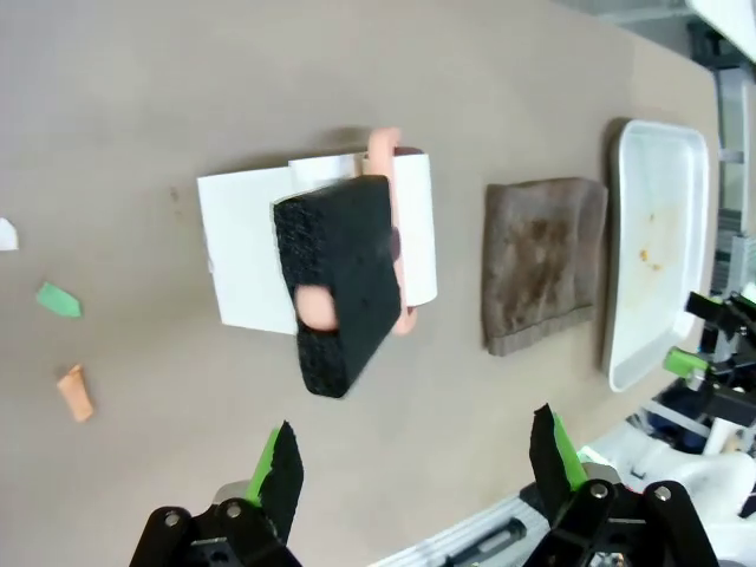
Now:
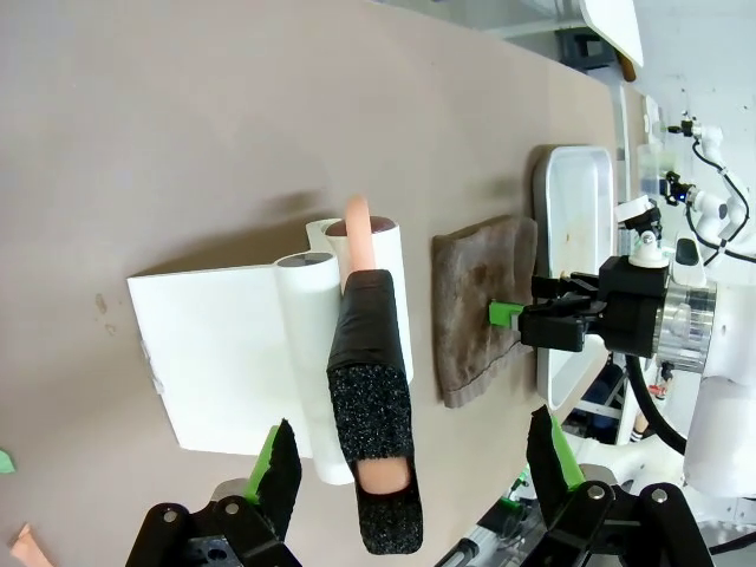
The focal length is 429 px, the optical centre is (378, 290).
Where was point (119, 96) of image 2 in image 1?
[203, 43]
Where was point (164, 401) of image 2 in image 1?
[214, 279]
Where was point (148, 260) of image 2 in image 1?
[215, 166]
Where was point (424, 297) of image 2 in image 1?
[475, 239]
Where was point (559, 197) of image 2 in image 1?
[643, 174]
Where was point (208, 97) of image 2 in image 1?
[275, 46]
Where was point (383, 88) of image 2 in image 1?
[441, 45]
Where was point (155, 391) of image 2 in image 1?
[207, 270]
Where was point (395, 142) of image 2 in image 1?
[451, 93]
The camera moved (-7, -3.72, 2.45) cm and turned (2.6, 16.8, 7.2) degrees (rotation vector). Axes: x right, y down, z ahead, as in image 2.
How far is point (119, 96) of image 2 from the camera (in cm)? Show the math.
In image 1: (203, 43)
Lens distortion: too large to triangulate
Depth by eye ~ 17.2 cm
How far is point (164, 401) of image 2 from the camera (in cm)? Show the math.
In image 1: (214, 279)
Lens distortion: too large to triangulate
Depth by eye ~ 21.1 cm
